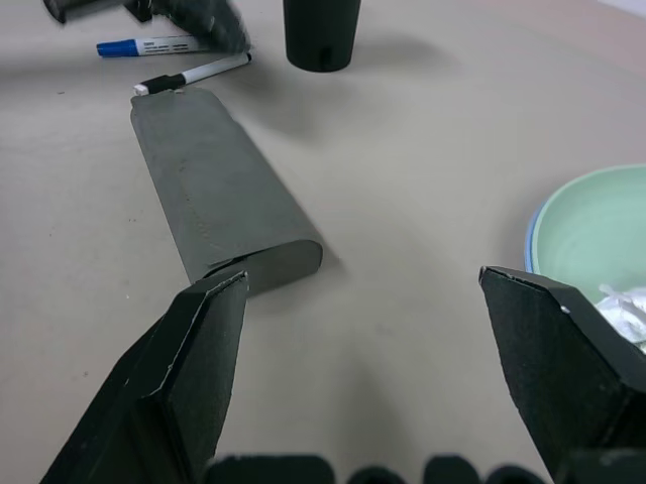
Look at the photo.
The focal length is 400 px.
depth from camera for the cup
Approx. 12.2 inches.
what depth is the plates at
Approx. 8.0 inches.
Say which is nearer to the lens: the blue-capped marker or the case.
The case.
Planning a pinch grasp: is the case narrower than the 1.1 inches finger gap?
No.
